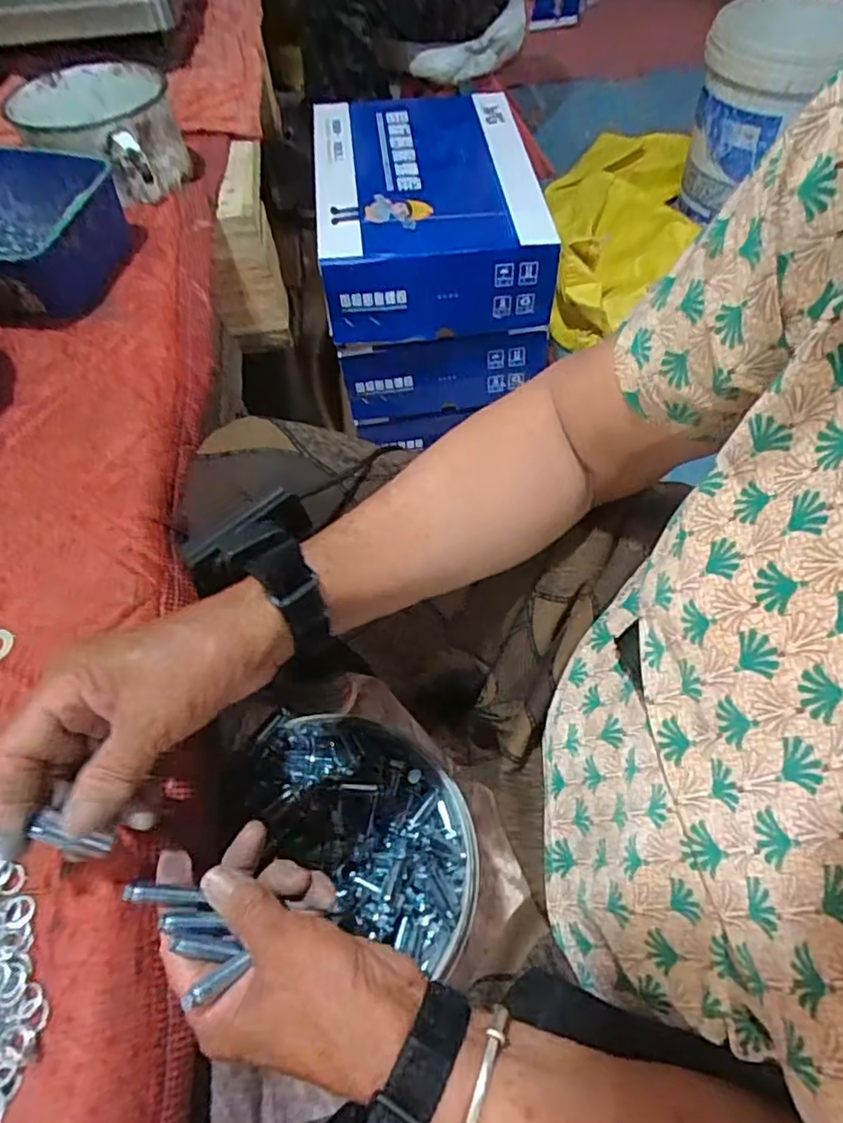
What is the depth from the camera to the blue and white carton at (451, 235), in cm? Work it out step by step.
Edge pixels: (434, 96), (432, 341)
True span across the line of sight ≈ 34.7 cm
Span in the image = sqrt((434 - 432)^2 + (341 - 96)^2) = 245 px
Focal length ≈ 620 px
Depth = focal length * true span / span in the image = 620 * 34.7 / 245 = 87.8 cm
